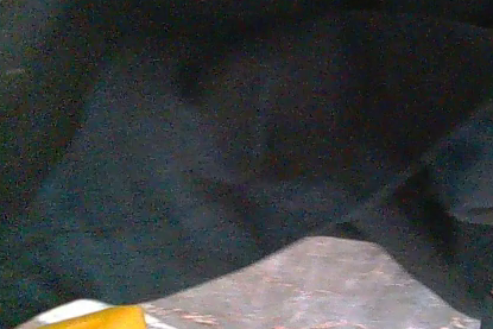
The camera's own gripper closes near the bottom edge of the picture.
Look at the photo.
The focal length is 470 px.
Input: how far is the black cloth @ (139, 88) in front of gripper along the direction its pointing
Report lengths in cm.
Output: around 5.6 centimeters
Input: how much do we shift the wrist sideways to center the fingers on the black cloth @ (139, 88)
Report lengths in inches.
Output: left 1.9 inches
